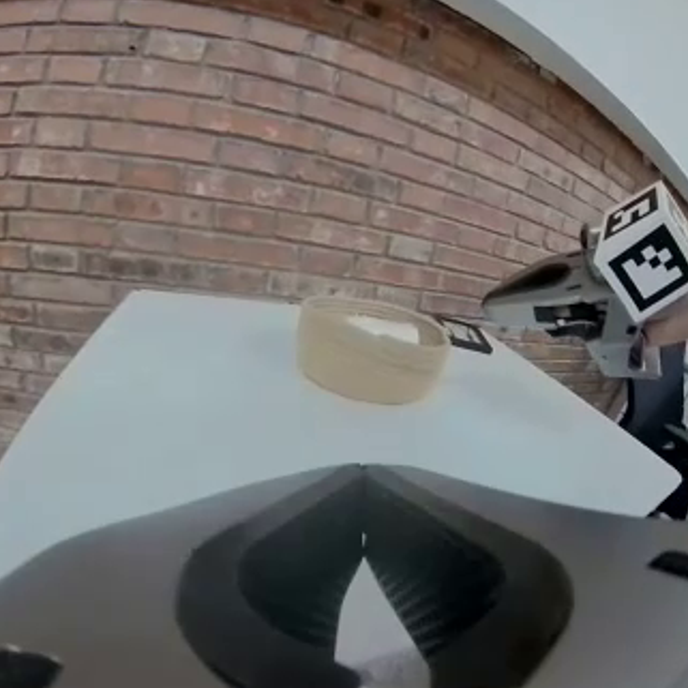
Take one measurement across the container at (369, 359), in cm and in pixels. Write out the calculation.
Physical size ≈ 19.7 cm
Edge pixels: (295, 336), (442, 368)
Size in pixels = sqrt((442 - 295)^2 + (368 - 336)^2) = 150 px
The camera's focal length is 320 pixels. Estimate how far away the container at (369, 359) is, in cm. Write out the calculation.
Distance from the camera = focal length * physical size / size in pixels = 320 * 19.7 / 150 = 42.0 cm
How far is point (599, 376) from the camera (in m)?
1.309
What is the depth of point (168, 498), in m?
0.209
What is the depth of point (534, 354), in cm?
104.0
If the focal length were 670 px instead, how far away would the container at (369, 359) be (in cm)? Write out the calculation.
Distance from the camera = focal length * physical size / size in pixels = 670 * 19.7 / 150 = 88.0 cm
